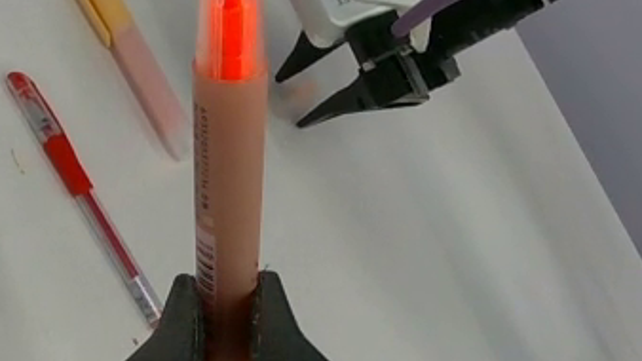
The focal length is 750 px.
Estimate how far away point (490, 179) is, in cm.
59.6
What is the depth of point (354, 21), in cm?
30.9
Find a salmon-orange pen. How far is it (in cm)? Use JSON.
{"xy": [226, 118], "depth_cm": 10.6}
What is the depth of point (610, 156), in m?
0.775
